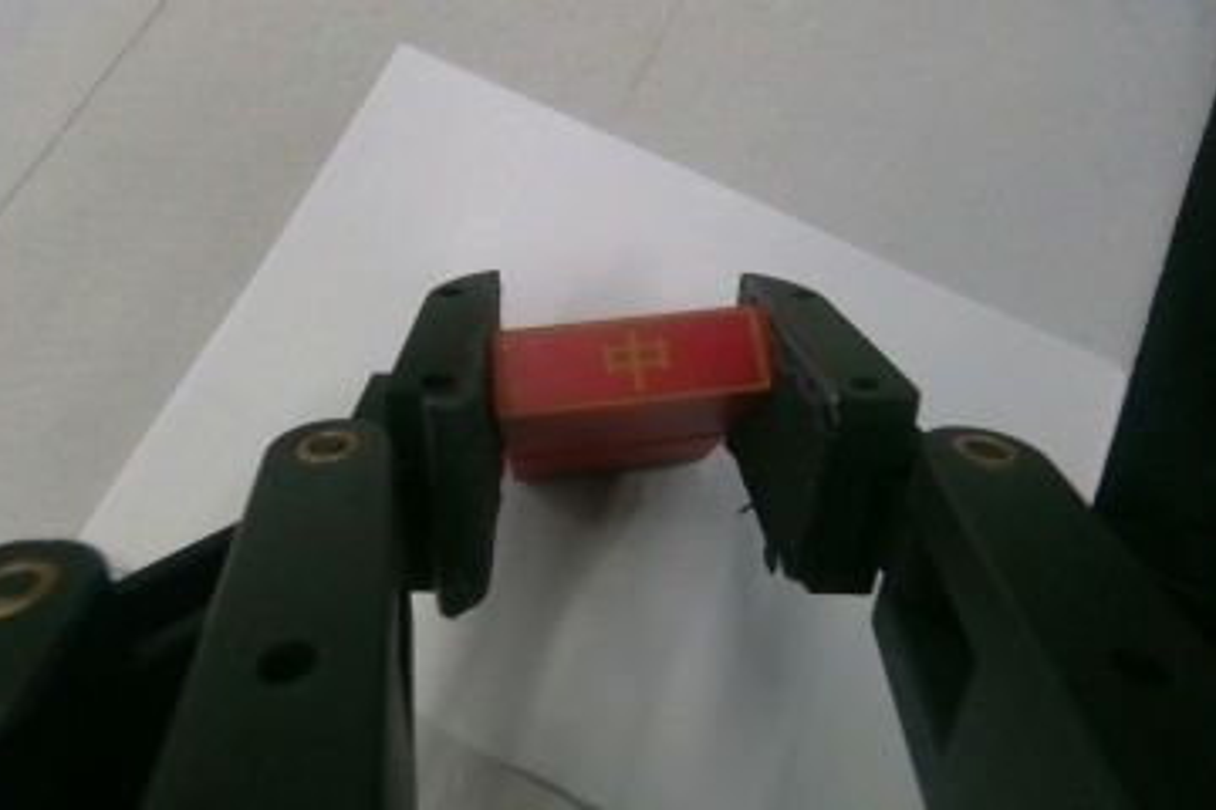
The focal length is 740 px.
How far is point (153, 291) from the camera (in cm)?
13.1
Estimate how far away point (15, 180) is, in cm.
13.5
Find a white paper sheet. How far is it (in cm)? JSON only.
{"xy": [596, 659], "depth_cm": 11.8}
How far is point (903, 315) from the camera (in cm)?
13.6
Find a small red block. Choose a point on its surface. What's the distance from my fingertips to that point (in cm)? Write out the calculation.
Where the fingertips would meet: at (600, 373), depth ≈ 10.8 cm
Small red block: at (629, 396), depth ≈ 9.1 cm
Ahead = object depth - fingertip depth = 9.1 - 10.8 = -1.7 cm
Right of the fingertips ≈ 0.3 cm
Down from the fingertips ≈ 0.4 cm
Total distance = sqrt(ahead^2 + right^2 + down^2) = sqrt((-1.7)^2 + 0.3^2 + 0.4^2) = 1.8 cm
